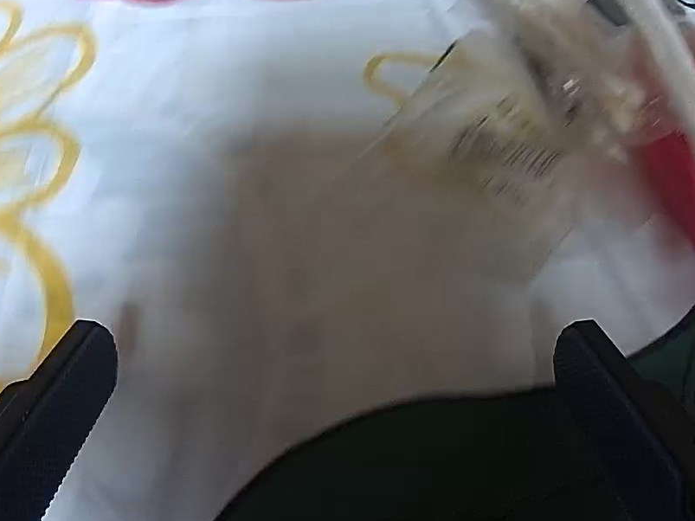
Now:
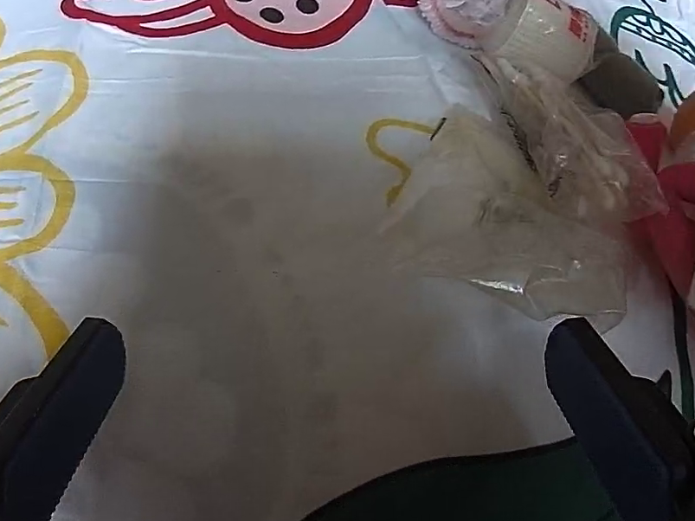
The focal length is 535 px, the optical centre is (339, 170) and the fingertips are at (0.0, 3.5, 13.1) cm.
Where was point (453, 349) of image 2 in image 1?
[448, 280]
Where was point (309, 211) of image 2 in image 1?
[302, 146]
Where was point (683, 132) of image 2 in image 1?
out of view
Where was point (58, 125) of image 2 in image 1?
[68, 89]
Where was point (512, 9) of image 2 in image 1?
out of view
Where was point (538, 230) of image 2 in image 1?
[546, 160]
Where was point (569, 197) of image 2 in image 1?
[586, 123]
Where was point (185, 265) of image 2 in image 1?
[178, 203]
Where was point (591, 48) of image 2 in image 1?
out of view
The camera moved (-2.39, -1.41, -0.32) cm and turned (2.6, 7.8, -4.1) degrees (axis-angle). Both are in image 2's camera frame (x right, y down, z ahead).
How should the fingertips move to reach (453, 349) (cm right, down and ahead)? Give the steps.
Match in image 1: (448, 280)
Lens distortion: small
With the camera's turn undone = (448, 280) rotated by (-2.6, -7.8, 4.1) degrees = (366, 308)
Parallax in x = 366 − 453 = -87 px
Pixels from centre = 366 − 339 = 27 px
Depth = (focal length × move right − pixels from centre × move ahead) ÷ parallax = (535 × (-2.39) − 27 × (-0.32)) ÷ (-87) = (-1278.65 − (-8.64)) ÷ (-87) = -1270.01 ÷ (-87) = 14.6 cm
Right of the camera ≈ 3.3 cm
Down from the camera ≈ 5.2 cm
Offset = (right, down, depth) − fingertips = (3.3, 5.2, 14.6) − (0.0, 3.5, 13.1) = (3.3, 1.7, 1.5) cm
Between the fingers? no
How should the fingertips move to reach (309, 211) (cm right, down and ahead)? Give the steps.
Match in image 1: (302, 146)
Lens distortion: small
With the camera's turn undone = (302, 146) rotated by (-2.6, -7.8, 4.1) degrees = (229, 165)
Parallax in x = 229 − 309 = -80 px
Pixels from centre = 229 − 339 = -110 px
Depth = (focal length × move right − pixels from centre × move ahead) ÷ parallax = (535 × (-2.39) − (-110) × (-0.32)) ÷ (-80) = (-1278.65 − 35.2) ÷ (-80) = -1313.85 ÷ (-80) = 16.4 cm
Right of the camera = (x − centre x) × depth ÷ focal length = (309 − 339) × 16.4 ÷ 535 = -0.9 cm
Down from the camera = (y − centre y) × depth ÷ focal length = (211 − 170) × 16.4 ÷ 535 = 1.3 cm
Offset = (right, down, depth) − fingertips = (-0.9, 1.3, 16.4) − (0.0, 3.5, 13.1) = (-0.9, -2.2, 3.3) cm
Between the fingers? no
